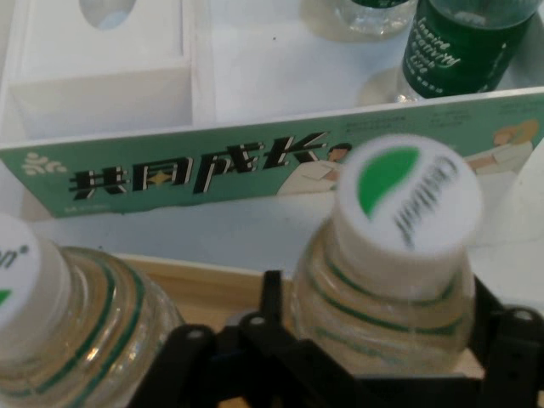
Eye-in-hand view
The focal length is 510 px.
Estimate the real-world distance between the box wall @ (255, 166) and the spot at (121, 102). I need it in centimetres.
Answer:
Straight line: 8.4 centimeters.
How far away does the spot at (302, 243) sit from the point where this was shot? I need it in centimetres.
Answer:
31.6 centimeters from the camera.
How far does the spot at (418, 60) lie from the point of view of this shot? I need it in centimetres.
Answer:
Roughly 30.0 centimeters from the viewpoint.
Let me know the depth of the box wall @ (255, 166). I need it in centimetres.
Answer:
I'd estimate 29.8 centimeters.
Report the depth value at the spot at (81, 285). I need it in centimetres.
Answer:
13.4 centimeters, roughly.
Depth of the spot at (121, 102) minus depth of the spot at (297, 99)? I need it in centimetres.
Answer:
Something like -6.8 centimeters.
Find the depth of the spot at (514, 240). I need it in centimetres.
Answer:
It's 31.1 centimeters away.
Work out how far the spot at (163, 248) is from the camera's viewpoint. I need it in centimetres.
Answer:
32.0 centimeters or so.
